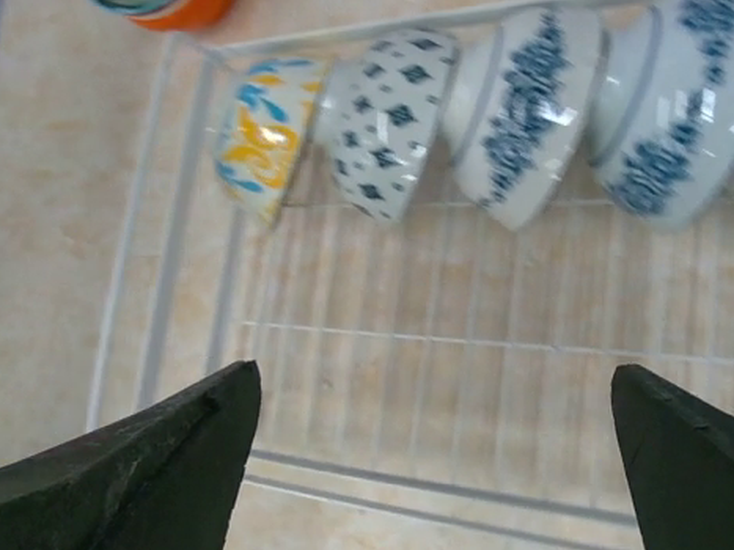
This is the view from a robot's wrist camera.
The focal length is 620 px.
Please, the length of the yellow-flowered bowl at (267, 118)?
(1) 9 centimeters (2) 4 centimeters (3) 19 centimeters (4) 41 centimeters
1
The yellow-flowered bowl at (267, 118) or the dish rack at (439, 352), farther from camera?
(1) the dish rack (2) the yellow-flowered bowl
1
